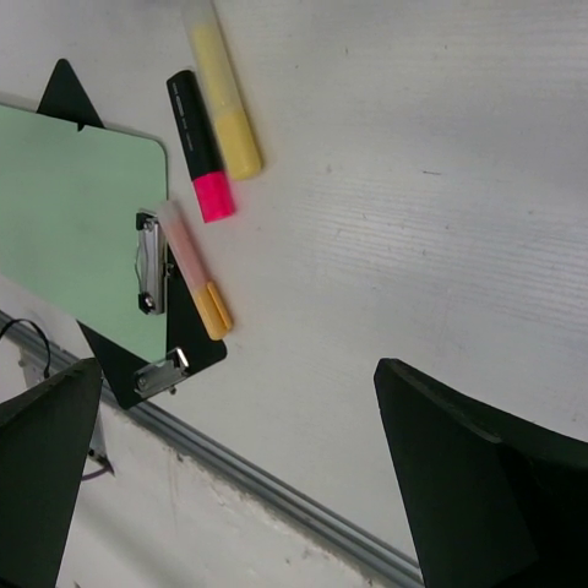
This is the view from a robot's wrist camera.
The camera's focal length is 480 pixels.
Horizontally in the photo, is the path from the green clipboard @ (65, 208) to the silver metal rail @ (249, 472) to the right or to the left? Right.
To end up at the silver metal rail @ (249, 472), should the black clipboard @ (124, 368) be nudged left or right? Right.
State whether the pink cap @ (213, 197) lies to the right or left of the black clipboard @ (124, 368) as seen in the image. Right.
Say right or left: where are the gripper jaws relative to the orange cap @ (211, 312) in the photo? Right.
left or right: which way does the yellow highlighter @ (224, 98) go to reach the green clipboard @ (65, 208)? Left.
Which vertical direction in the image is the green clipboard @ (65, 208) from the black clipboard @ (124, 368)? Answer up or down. Up.
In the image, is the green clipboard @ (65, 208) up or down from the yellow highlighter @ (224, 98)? Down.
